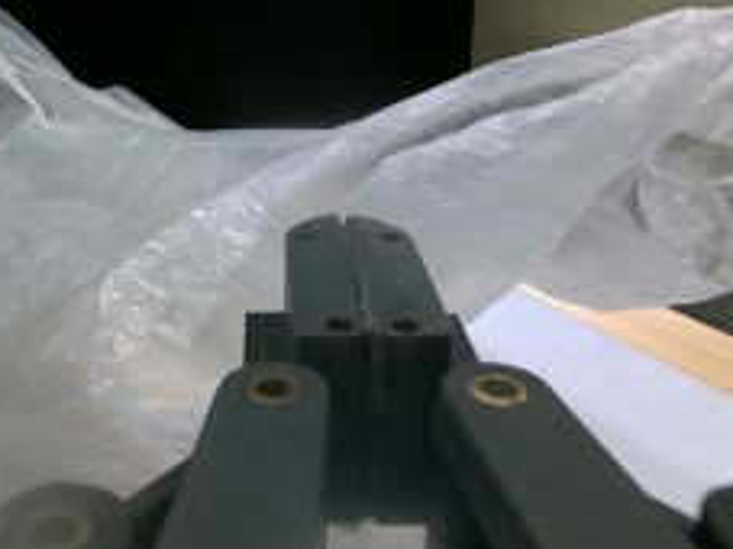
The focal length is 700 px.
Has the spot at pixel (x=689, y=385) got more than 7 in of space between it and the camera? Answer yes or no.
yes
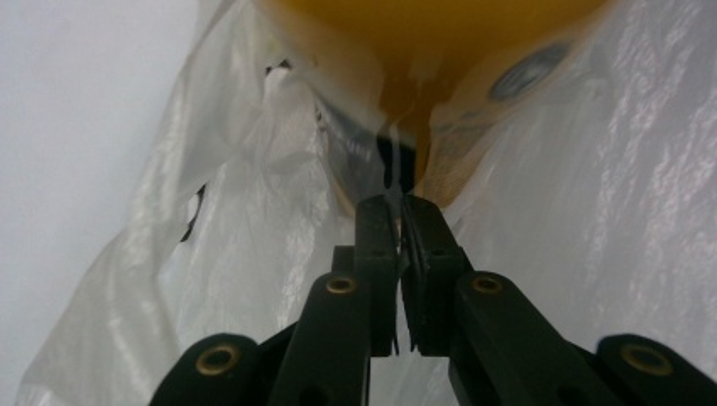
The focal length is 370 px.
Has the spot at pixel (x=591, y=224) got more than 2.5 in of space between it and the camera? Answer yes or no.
yes
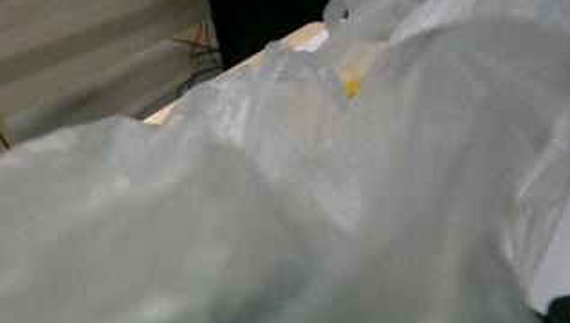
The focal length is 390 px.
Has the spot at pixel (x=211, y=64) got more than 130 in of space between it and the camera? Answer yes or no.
no
